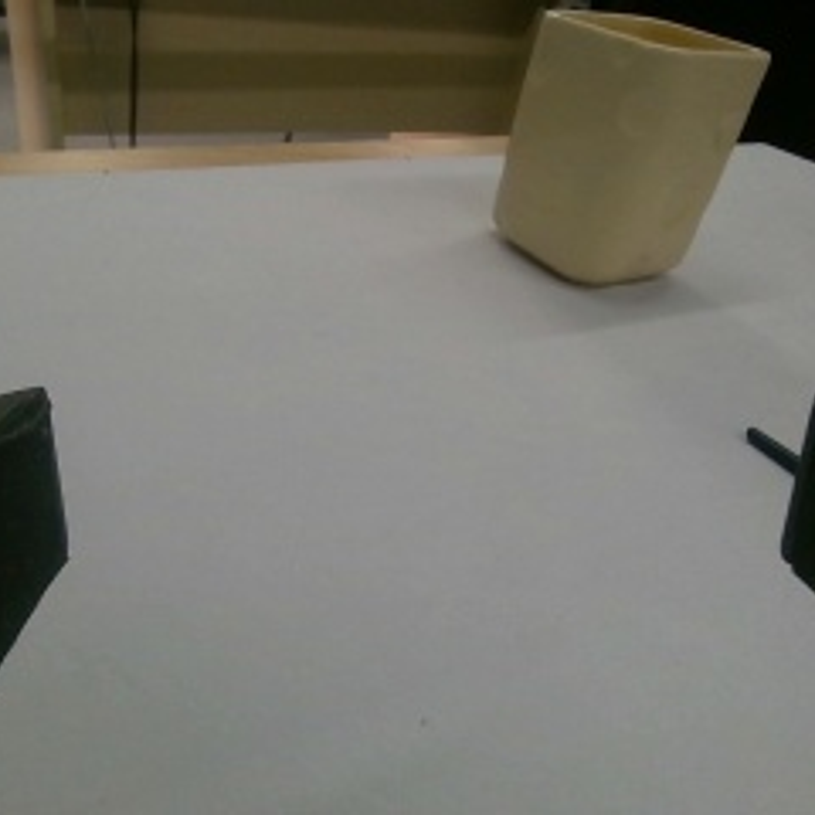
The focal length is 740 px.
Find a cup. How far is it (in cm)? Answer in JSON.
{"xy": [640, 89], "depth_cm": 30.5}
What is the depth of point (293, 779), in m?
0.152
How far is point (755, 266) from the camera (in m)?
0.423
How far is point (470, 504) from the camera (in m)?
0.227
